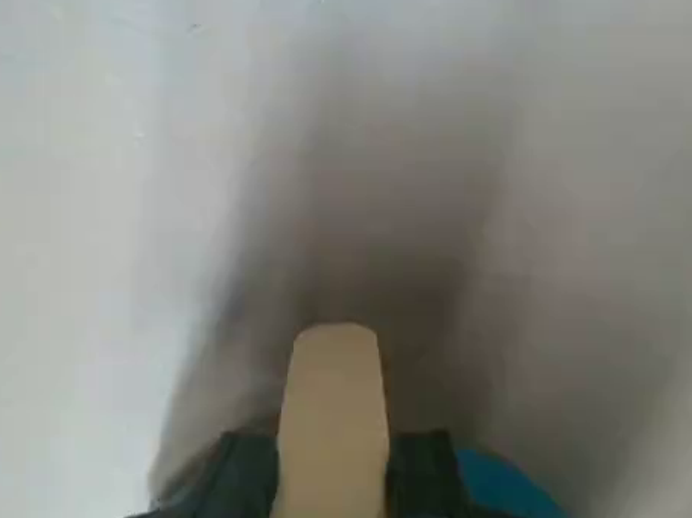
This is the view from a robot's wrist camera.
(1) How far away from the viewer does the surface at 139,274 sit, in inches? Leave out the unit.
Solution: 9.3
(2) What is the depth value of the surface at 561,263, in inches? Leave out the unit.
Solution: 9.4
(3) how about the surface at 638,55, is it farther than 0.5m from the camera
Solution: No.
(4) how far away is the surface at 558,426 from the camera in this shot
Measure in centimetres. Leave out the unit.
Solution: 27.2
